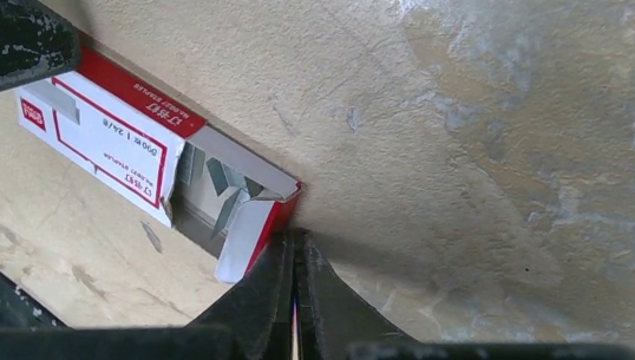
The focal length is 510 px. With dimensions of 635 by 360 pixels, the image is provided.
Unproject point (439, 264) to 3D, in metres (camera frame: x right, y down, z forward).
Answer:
(0.031, 0.022, 0.131)

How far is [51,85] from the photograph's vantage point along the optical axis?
150 millimetres

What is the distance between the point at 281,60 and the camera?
4.72 inches

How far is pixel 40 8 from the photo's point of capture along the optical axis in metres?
0.13

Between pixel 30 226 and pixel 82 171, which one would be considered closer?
pixel 82 171

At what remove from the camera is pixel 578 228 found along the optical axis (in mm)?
107

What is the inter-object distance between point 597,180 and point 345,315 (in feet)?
0.18

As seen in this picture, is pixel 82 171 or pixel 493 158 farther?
pixel 82 171

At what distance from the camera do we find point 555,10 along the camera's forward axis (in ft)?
0.29

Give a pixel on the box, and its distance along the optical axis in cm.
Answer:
[109,144], 15.1 cm

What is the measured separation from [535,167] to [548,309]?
39 mm

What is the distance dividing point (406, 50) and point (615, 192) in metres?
0.05

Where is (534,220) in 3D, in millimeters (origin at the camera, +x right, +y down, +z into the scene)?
(46, 9, 111)

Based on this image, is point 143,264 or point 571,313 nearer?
point 571,313

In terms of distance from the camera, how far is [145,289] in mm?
220

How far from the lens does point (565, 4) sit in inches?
3.39

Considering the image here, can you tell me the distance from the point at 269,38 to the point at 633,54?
72 mm

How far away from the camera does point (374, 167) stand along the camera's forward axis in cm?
12.4
